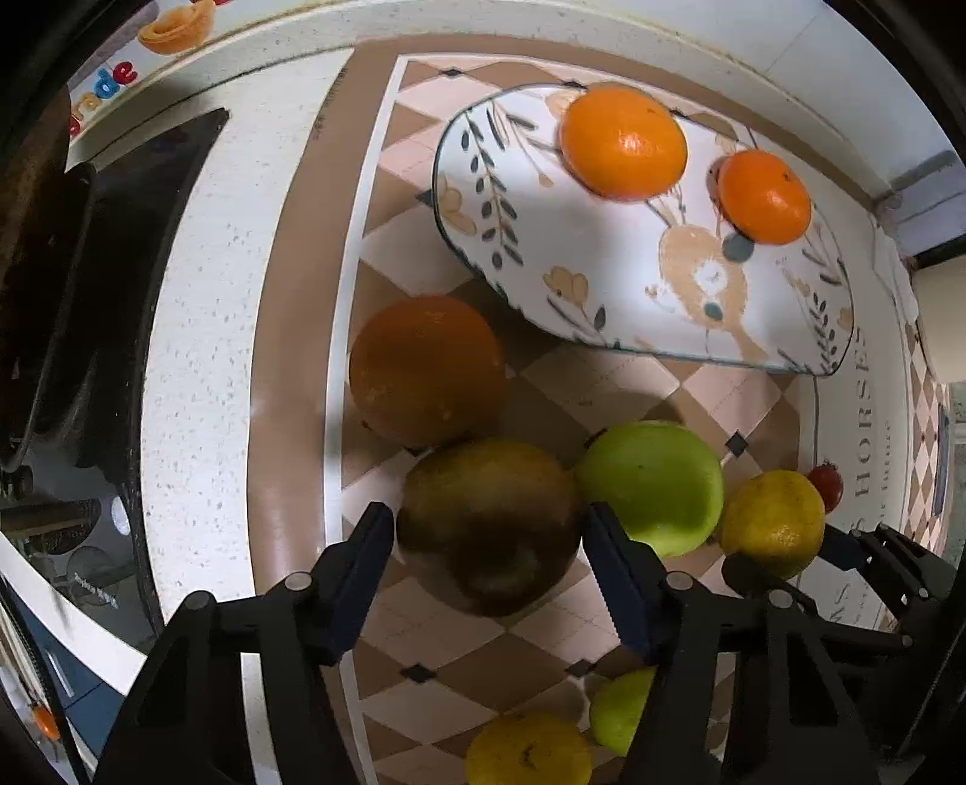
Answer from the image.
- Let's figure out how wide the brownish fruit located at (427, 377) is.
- 2.0 in
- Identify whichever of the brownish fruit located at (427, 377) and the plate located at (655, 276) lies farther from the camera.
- the plate
